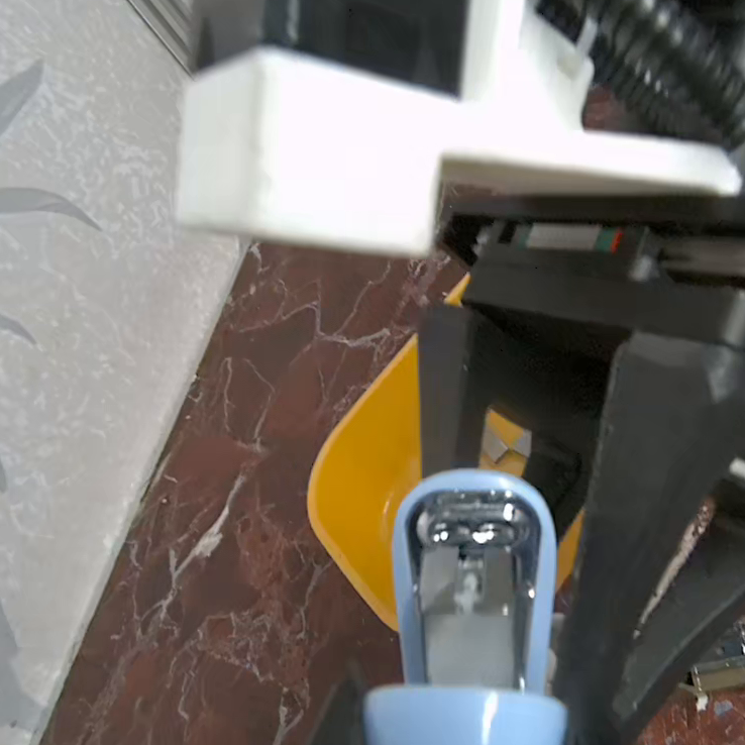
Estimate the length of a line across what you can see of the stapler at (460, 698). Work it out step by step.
Real size ≈ 2.4 cm
Edges: (370, 691), (564, 707)
Apparent size = √((564 - 370)² + (707 - 691)²) = 195 px
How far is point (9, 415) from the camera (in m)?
0.552
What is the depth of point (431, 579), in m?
0.104
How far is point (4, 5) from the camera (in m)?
0.610
